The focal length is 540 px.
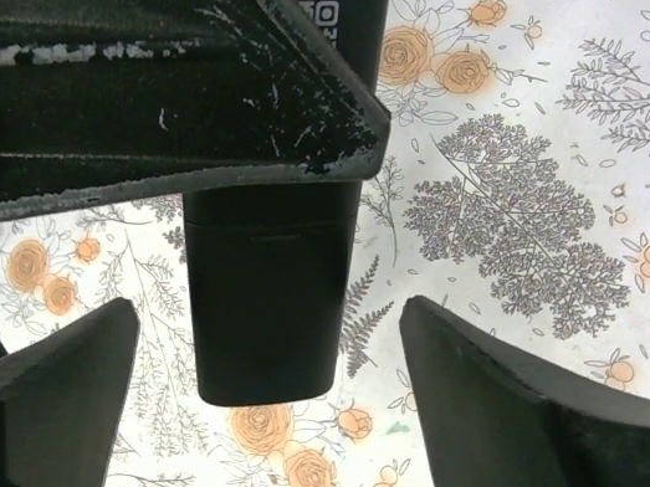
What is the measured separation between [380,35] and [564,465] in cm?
7.4

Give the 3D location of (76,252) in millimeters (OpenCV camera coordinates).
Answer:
(-180, 7, 373)

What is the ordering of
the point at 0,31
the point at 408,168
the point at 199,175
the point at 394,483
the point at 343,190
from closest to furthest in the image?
1. the point at 0,31
2. the point at 199,175
3. the point at 343,190
4. the point at 394,483
5. the point at 408,168

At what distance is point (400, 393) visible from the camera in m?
0.301

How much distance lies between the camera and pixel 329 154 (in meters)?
0.099

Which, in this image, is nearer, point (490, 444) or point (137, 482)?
point (490, 444)

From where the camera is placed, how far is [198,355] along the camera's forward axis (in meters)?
0.137

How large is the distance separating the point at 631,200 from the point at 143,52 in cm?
28.0

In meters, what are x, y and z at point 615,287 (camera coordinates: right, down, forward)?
(0.145, 0.022, 0.285)

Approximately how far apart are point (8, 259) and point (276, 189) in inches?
14.33

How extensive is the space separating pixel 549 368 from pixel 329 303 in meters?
0.053

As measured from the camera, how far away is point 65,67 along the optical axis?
7.4 cm

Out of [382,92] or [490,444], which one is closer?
[490,444]

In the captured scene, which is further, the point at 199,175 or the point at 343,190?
the point at 343,190

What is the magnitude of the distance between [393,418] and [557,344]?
0.093 meters

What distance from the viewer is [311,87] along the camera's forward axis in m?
0.091

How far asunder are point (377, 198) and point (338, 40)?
0.760 ft

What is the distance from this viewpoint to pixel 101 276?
1.195ft

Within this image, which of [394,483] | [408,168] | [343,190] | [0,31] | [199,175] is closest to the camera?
[0,31]

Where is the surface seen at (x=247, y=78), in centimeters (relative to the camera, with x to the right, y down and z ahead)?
(-1.3, -2.7, 8.6)

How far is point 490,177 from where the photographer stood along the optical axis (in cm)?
31.0

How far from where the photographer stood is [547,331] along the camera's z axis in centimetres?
28.9

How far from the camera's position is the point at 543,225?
0.299 meters
